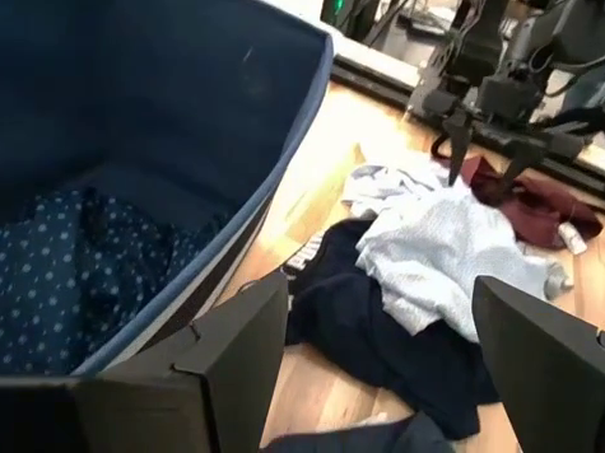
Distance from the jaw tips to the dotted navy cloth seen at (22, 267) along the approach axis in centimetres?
20.4 centimetres
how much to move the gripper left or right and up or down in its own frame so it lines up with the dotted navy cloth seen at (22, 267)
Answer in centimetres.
27.3 centimetres to the left, then 8.9 centimetres down
